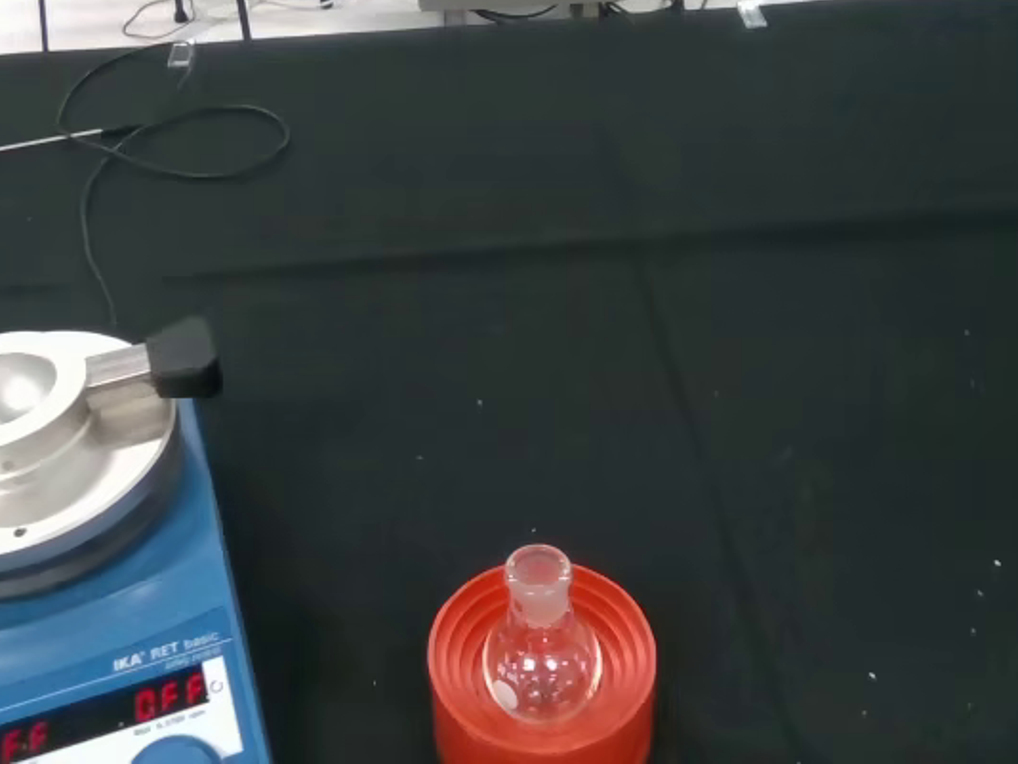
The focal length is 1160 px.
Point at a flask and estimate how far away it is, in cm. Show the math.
Pixel: (540, 648)
Endpoints: (542, 543), (542, 721)
Span in the image = 721 − 543 = 178 px
Physical span ≈ 7.0 cm
Distance from the camera = focal length × physical span / span in the image = 1160 × 7.0 / 178 = 45.6 cm
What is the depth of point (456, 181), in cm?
84.2
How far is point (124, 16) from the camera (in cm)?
269.7
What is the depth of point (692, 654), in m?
0.54
